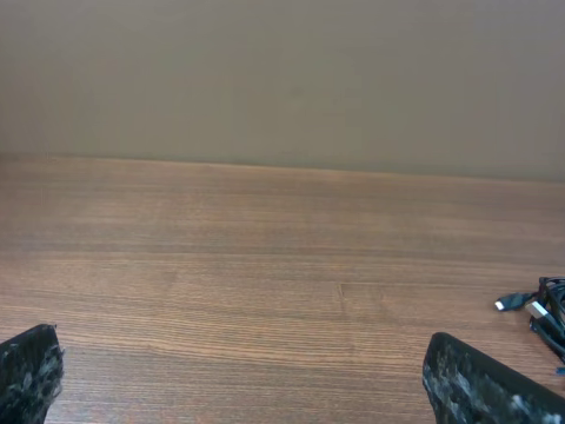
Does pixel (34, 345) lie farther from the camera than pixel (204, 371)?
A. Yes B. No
B
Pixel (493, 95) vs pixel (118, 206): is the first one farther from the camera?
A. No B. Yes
B
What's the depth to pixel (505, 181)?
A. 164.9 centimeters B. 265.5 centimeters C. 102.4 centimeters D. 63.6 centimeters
D
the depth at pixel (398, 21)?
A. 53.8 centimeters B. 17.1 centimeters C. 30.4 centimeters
A
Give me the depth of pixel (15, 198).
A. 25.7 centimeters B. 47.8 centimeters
B
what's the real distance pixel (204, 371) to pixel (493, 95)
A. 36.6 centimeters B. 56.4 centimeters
B
